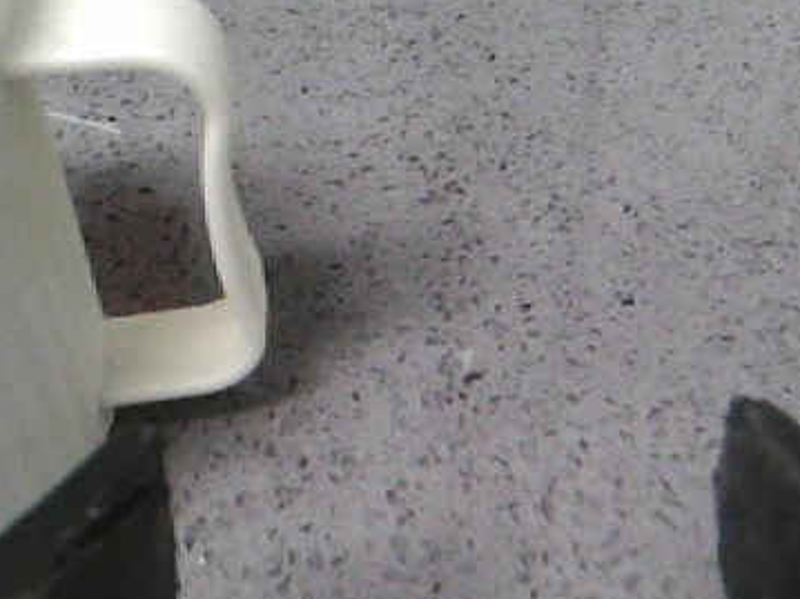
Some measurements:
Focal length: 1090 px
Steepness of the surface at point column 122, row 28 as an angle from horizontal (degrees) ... 14
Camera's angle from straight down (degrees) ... 40
